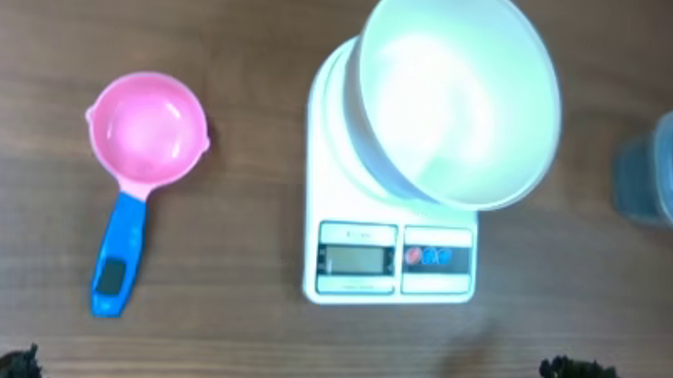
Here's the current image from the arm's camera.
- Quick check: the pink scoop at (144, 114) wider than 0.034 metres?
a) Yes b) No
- a
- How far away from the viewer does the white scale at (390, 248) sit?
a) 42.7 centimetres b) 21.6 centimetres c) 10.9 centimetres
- a
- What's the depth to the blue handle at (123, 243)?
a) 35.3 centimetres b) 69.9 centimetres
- a
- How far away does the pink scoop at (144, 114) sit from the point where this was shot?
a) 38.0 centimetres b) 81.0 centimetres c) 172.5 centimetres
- a
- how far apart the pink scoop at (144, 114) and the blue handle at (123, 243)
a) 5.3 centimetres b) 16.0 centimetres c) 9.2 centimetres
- c
